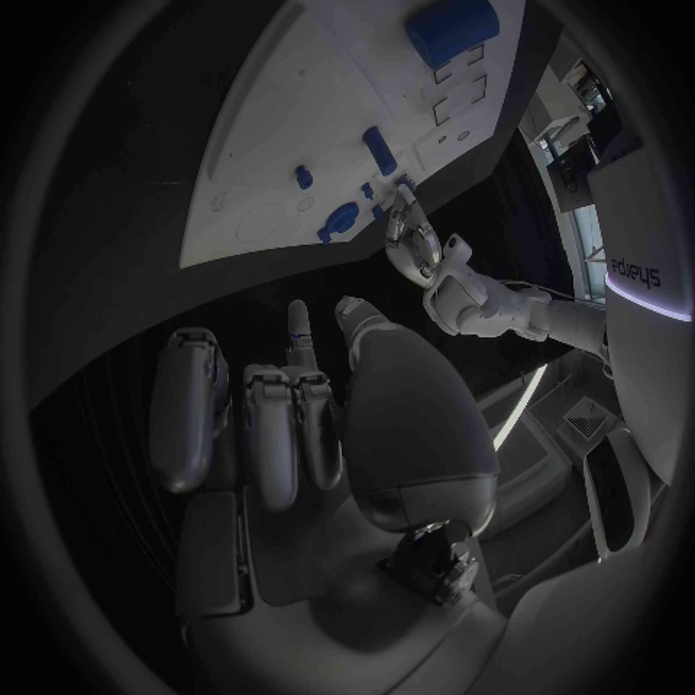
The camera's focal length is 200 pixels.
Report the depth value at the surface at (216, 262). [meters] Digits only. 0.217
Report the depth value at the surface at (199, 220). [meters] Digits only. 0.133
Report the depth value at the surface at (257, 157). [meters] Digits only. 0.105
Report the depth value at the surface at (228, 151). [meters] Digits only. 0.086
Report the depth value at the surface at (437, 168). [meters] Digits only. 0.293
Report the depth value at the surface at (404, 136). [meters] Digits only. 0.177
